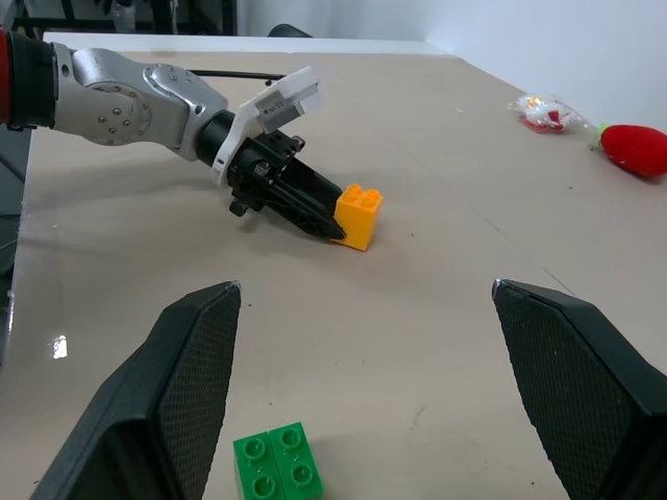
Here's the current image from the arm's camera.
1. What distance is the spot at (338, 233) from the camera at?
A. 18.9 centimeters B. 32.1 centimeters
B
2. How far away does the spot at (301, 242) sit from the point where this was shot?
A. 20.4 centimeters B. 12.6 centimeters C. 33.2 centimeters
C
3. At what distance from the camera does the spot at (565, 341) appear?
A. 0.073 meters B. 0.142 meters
A
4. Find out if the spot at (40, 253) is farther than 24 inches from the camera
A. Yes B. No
B
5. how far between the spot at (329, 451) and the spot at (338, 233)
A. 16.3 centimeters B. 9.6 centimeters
A
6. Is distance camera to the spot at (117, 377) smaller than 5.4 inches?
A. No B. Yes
B
